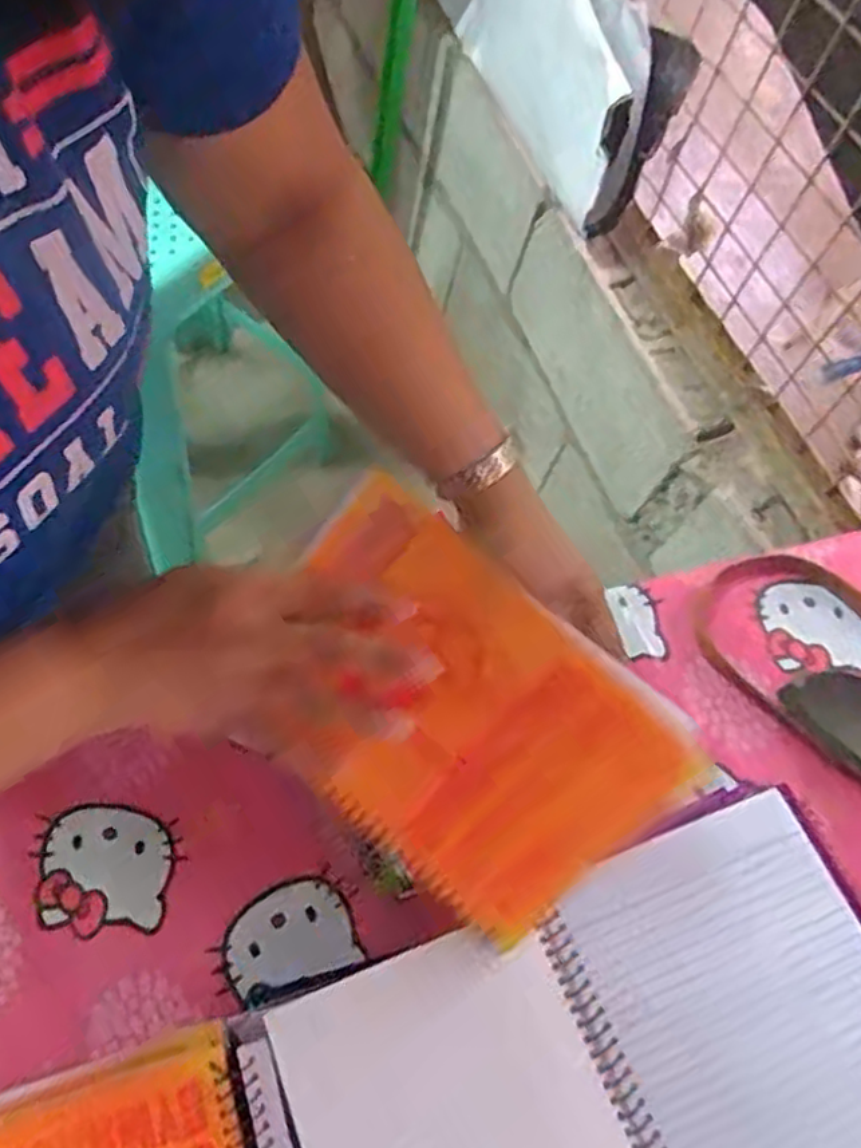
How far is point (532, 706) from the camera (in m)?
0.392
